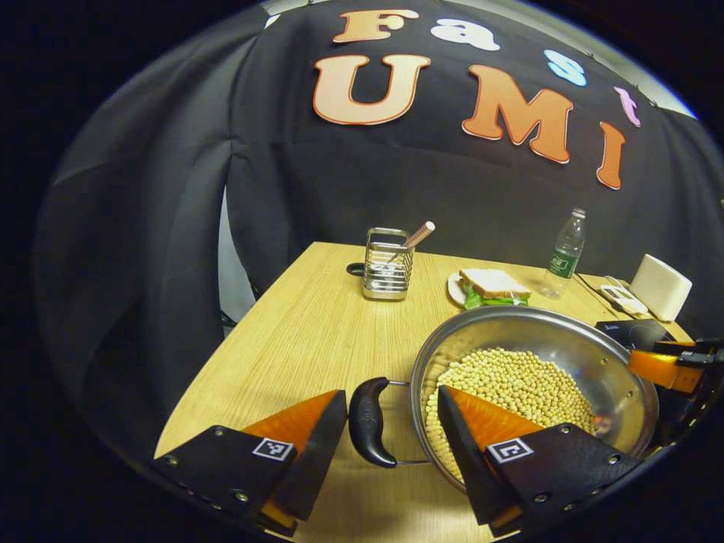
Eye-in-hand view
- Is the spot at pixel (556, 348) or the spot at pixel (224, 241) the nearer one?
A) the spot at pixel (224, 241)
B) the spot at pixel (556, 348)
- B
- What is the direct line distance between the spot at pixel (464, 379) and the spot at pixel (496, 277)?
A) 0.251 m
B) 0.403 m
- A
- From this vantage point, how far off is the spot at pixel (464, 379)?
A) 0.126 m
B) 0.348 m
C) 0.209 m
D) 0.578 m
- C
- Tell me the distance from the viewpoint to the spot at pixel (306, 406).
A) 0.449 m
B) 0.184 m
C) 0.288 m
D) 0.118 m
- D
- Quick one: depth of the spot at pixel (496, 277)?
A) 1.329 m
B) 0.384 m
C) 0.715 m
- B
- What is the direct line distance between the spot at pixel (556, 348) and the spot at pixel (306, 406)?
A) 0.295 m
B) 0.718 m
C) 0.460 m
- A
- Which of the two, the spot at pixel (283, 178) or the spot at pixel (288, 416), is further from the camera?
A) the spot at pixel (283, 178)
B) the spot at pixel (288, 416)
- A
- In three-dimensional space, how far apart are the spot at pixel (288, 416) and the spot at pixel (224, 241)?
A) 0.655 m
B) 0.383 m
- A
